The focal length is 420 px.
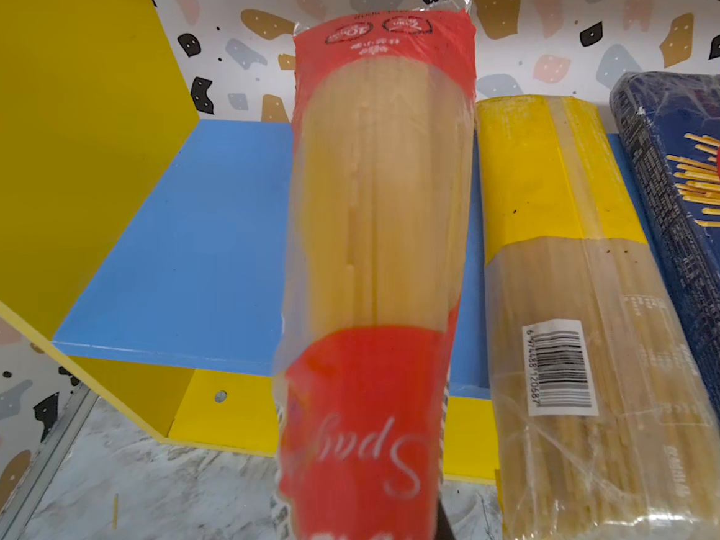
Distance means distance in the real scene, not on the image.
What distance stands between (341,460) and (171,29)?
48.6cm

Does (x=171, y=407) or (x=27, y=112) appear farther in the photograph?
(x=171, y=407)

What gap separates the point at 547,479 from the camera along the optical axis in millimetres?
140

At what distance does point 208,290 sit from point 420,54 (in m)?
0.165

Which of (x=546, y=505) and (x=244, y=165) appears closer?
(x=546, y=505)

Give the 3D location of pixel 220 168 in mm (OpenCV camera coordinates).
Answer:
(-100, -67, 312)

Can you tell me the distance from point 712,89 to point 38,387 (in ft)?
1.894

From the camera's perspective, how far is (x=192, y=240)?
0.269 metres

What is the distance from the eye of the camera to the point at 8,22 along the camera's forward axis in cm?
20.4

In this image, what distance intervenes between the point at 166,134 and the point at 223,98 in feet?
0.620

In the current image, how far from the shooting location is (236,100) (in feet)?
1.580

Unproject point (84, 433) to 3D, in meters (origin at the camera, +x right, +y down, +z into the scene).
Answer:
(-0.224, 0.126, 0.353)

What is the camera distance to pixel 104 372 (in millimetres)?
268

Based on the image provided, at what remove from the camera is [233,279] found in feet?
0.810

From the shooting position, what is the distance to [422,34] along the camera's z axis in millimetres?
159

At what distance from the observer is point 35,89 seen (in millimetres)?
218

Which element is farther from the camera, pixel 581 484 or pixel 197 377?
pixel 197 377

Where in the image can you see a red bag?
(380,203)
